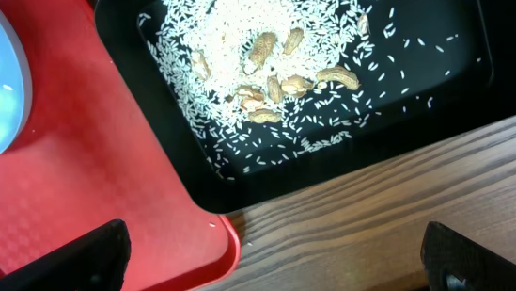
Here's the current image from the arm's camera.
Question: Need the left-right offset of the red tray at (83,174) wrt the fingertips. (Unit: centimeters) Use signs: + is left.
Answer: +18.9

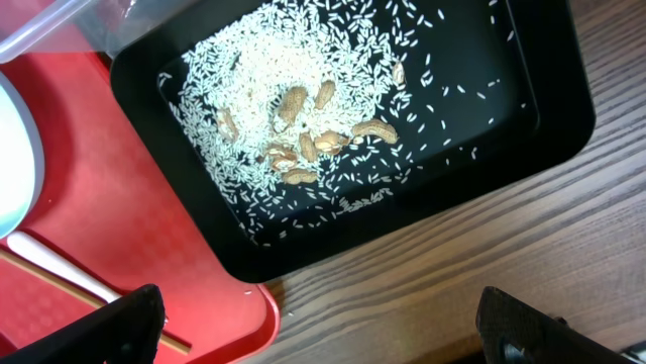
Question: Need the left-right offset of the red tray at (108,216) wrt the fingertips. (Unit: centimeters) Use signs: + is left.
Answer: +18.6

